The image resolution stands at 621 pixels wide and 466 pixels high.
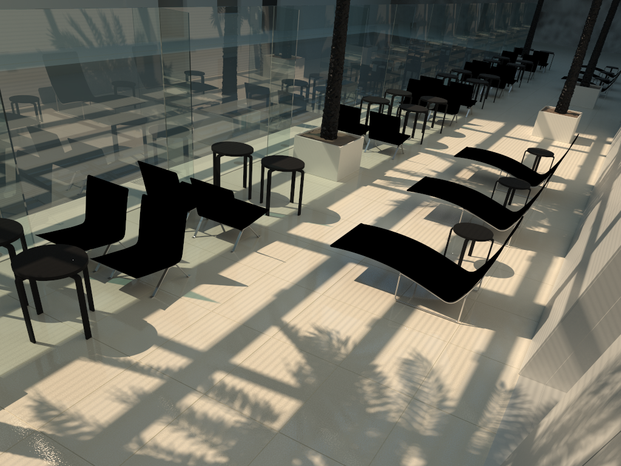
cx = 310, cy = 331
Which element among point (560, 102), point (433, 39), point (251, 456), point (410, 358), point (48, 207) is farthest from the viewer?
point (433, 39)

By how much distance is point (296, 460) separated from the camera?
4.36m

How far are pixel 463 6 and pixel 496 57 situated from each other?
5.28 metres

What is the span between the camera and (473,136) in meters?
13.8

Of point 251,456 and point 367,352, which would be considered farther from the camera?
point 367,352

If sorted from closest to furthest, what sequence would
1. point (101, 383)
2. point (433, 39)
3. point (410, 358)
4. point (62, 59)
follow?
point (101, 383) → point (410, 358) → point (62, 59) → point (433, 39)

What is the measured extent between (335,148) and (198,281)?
455 centimetres

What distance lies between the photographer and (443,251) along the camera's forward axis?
7926mm

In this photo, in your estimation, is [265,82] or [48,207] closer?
[48,207]

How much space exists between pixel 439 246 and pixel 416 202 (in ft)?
5.82

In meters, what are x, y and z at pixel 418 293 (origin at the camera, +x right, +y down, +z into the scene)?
(1.39, -0.48, 6.81)

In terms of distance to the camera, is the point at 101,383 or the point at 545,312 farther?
the point at 545,312

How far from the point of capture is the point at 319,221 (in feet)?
27.5

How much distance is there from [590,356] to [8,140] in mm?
6304

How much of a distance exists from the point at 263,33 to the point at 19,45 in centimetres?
472

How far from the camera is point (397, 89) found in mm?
14060

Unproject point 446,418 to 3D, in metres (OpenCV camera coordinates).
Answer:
(1.27, 0.81, 4.95)

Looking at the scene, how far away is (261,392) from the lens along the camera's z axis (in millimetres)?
5000

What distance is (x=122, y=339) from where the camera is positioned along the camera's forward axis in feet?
17.9

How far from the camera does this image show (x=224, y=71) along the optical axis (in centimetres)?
873

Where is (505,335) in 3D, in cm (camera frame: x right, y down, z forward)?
(229, 4, 621)

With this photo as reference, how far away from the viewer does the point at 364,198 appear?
9.40 m

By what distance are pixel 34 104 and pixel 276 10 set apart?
5.05 metres
